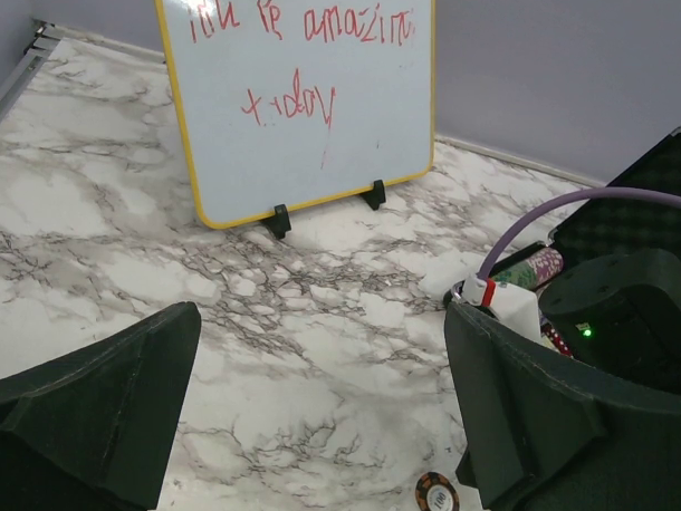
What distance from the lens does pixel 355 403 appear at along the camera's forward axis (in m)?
0.43

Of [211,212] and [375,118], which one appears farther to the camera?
[375,118]

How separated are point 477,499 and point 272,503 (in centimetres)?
19.8

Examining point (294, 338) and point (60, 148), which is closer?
point (294, 338)

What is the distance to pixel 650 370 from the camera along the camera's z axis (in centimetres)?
22.9

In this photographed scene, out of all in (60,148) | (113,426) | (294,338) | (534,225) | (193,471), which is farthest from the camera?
(534,225)

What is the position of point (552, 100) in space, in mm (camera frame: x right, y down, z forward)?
(345, -252, 710)

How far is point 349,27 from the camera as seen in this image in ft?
1.63

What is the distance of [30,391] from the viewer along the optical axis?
75 millimetres

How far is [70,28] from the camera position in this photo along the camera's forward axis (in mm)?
623

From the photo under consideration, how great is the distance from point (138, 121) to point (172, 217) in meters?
0.16

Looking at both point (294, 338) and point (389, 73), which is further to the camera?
point (389, 73)

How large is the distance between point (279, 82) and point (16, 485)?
456 mm

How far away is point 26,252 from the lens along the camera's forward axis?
0.41 m

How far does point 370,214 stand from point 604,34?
1.404 feet

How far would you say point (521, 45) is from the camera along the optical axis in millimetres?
635

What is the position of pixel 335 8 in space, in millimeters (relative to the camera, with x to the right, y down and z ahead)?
(-6, -271, 479)

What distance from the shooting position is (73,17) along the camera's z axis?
24.18 inches

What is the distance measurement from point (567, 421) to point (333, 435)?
14.47 inches

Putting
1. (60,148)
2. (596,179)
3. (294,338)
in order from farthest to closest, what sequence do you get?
1. (596,179)
2. (60,148)
3. (294,338)

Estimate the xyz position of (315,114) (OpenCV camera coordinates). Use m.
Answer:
(-0.029, -0.161, 0.501)

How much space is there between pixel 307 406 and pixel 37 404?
0.37 meters

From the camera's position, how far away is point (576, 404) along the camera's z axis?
0.07 m
